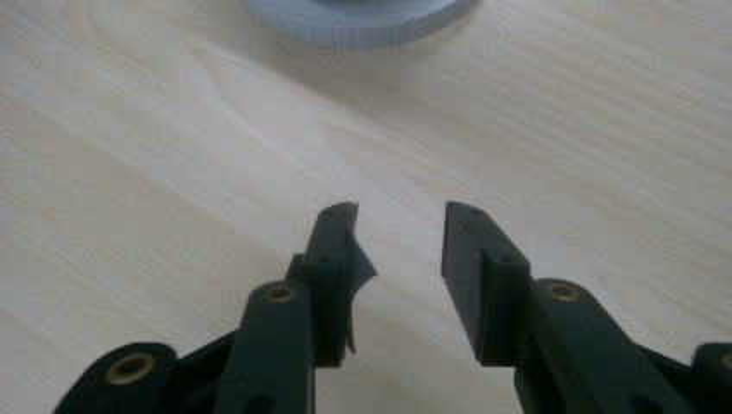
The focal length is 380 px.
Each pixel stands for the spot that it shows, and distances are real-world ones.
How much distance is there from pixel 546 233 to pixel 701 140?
0.096 m

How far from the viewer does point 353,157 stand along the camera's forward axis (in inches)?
7.01

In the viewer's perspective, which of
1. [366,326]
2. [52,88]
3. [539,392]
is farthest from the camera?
[52,88]

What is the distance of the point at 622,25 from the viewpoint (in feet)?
0.662

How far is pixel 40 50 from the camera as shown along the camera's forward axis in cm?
19.4

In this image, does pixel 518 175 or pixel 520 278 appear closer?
pixel 520 278

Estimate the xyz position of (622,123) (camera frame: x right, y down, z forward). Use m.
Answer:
(0.127, -0.041, 0.184)

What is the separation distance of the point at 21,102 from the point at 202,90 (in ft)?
0.293

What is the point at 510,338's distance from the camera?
0.252 ft

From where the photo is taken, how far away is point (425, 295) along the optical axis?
16.0 centimetres

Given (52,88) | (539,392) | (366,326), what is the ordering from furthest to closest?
(52,88), (366,326), (539,392)

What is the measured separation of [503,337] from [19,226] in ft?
0.677

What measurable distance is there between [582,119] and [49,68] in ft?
0.889

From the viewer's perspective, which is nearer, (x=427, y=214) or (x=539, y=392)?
(x=539, y=392)

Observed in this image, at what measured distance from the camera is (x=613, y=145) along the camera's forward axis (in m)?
0.181

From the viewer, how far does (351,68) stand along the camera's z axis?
192 millimetres

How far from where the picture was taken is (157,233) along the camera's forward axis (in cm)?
16.7

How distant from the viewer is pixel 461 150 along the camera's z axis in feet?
0.588

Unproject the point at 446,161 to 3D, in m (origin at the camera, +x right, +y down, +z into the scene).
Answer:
(0.038, -0.021, 0.178)

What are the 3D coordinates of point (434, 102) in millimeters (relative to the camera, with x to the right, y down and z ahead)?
(34, -52, 187)

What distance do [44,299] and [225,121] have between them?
10.9 centimetres

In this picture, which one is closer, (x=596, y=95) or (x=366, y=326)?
(x=366, y=326)

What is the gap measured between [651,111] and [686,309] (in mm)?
96
